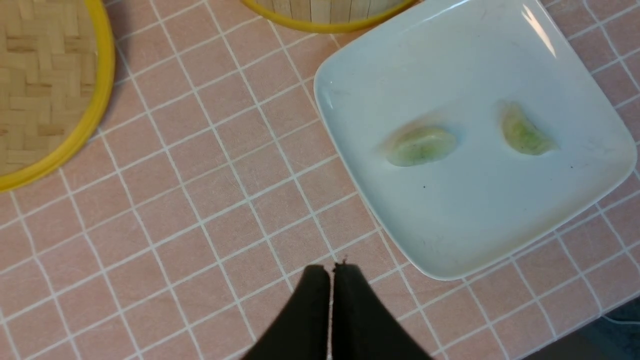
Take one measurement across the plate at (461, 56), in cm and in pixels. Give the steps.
Physical size ≈ 23.9 cm
Edge pixels: (361, 193), (577, 57)
Size in pixels = √((577 - 361)² + (193 - 57)²) = 255 px
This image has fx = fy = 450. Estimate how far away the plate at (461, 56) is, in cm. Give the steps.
Depth = focal length · physical size / size in pixels = 450 · 23.9 / 255 = 42.2 cm
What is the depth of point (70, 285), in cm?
40.3
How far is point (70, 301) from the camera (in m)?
0.401
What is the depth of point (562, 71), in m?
0.430
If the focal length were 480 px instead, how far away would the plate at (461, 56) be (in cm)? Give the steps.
Depth = focal length · physical size / size in pixels = 480 · 23.9 / 255 = 45.0 cm
